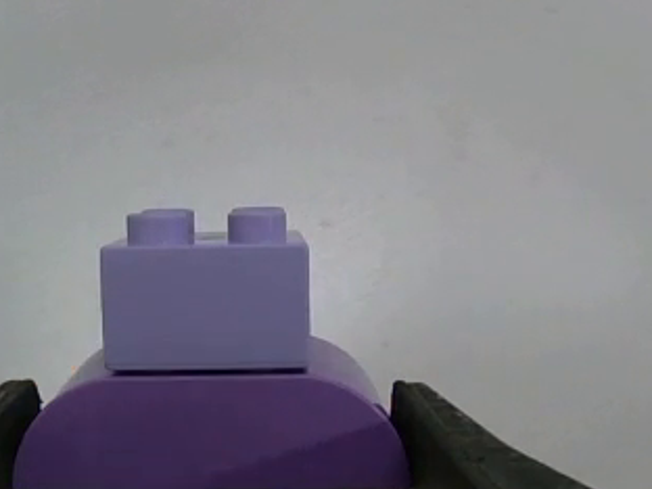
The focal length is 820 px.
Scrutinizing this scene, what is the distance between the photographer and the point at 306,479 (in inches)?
4.94

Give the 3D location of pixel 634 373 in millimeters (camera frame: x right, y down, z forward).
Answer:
(148, 63, 406)

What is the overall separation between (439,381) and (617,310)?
0.344ft

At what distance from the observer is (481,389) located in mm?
381

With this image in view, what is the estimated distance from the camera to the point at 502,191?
16.87 inches

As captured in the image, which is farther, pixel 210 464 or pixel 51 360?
pixel 51 360

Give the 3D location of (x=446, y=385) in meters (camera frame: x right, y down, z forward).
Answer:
(0.054, 0.065, 0.377)

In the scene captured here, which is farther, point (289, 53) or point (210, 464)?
point (289, 53)

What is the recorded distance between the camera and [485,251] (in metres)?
0.411

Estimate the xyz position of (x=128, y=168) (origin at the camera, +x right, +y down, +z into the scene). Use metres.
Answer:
(-0.092, -0.035, 0.379)

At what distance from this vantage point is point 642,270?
431 millimetres

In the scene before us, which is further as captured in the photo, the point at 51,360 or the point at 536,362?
the point at 536,362

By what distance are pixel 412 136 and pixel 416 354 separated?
0.378 ft

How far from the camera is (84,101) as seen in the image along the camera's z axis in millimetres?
387

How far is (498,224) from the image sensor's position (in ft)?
1.377

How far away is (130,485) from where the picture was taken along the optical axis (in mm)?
123

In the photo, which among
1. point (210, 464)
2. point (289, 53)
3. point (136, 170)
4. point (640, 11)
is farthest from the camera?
point (640, 11)

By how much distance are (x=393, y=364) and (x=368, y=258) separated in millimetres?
53

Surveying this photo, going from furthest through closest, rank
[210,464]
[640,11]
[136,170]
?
[640,11]
[136,170]
[210,464]

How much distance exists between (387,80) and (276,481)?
33.8 cm

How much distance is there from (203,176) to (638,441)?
239 millimetres

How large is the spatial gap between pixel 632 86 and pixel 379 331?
217mm

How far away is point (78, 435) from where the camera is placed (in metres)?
0.122
